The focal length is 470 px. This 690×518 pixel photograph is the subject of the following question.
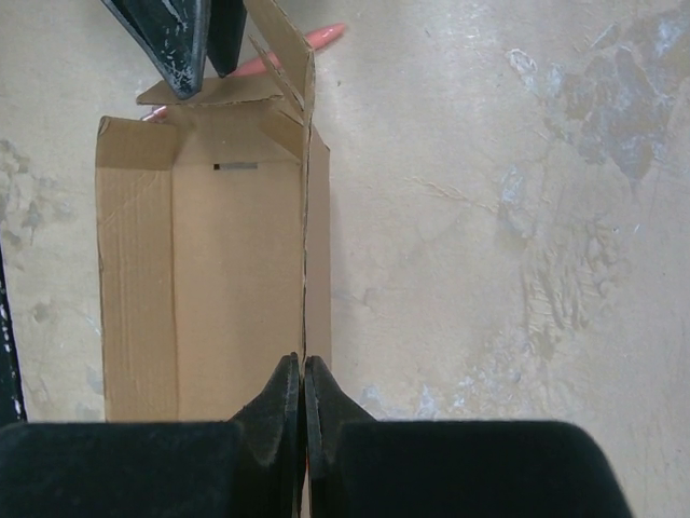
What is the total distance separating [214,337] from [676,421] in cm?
30.9

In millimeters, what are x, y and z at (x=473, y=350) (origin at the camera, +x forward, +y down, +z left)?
(317, 60, -85)

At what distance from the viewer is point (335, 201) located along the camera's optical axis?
312 millimetres

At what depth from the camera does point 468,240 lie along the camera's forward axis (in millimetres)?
314

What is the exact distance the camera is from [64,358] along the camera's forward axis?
0.319 m

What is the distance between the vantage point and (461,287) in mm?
315

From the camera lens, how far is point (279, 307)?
1.007 feet

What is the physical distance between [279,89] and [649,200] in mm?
246

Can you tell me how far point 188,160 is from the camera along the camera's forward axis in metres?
0.305

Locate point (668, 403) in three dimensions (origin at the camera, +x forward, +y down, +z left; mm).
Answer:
(318, 94, -210)

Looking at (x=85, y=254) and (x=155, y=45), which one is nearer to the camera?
(x=155, y=45)

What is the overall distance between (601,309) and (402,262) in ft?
0.432

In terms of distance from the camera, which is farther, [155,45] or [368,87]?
[368,87]

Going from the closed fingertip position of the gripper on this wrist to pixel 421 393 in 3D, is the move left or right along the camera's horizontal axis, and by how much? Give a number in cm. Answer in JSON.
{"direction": "right", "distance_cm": 6.4}

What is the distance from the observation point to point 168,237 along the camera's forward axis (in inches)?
12.15

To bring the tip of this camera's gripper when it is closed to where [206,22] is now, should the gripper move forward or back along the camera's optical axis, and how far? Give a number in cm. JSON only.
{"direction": "forward", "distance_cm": 6.8}

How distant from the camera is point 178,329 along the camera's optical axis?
0.313 metres

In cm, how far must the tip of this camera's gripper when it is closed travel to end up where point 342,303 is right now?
17.2

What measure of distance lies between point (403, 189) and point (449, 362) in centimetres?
11.8

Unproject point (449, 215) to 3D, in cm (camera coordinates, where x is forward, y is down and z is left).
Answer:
(31.3, -2.9, -6.8)

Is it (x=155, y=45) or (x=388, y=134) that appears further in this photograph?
(x=388, y=134)

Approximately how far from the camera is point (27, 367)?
319 millimetres

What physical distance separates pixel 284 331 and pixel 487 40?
231mm

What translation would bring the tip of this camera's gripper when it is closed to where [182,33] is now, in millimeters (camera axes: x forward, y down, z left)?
(67, -142, 62)
